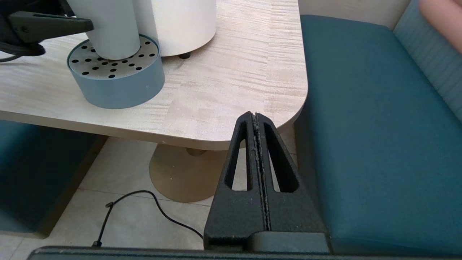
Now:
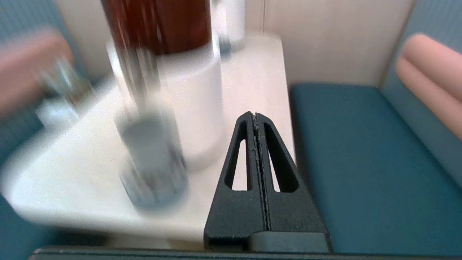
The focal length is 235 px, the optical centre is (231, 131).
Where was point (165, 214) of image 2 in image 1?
[132, 116]
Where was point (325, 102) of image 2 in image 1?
[332, 37]
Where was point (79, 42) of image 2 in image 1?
out of view
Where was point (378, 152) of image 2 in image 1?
[388, 91]
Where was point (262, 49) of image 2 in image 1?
out of view
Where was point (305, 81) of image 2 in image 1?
[311, 16]
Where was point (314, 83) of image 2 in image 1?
[322, 18]
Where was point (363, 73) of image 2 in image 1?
[378, 9]
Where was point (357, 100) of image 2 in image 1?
[369, 37]
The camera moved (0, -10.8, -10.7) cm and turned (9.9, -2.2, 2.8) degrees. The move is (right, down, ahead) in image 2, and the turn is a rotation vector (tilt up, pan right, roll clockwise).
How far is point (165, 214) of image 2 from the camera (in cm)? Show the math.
Same point in image 1: (132, 116)
Lens distortion: small
With the camera's turn undone = (132, 116) rotated by (-9.9, 2.2, -2.8) degrees = (142, 161)
Shift in y = 161 - 214 = -53 px
Pixels from centre = 161 - 131 = 30 px
Depth = (focal length * move down - pixels from centre * move ahead) / shift = (235 * (-10.8) - 30 * (-10.7)) / (-53) = (-2538 - (-321)) / (-53) = -2217 / (-53) = 41.8 cm
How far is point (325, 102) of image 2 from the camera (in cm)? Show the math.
Same point in image 1: (332, 37)
Lens distortion: small
With the camera's turn undone = (332, 37) rotated by (-9.9, 2.2, -2.8) degrees = (334, 76)
Shift in y = 76 - 102 = -26 px
Pixels from centre = 76 - 131 = -55 px
Depth = (focal length * move down - pixels from centre * move ahead) / shift = (235 * (-10.8) - (-55) * (-10.7)) / (-26) = (-2538 - 588.5) / (-26) = -3126.5 / (-26) = 120.2 cm
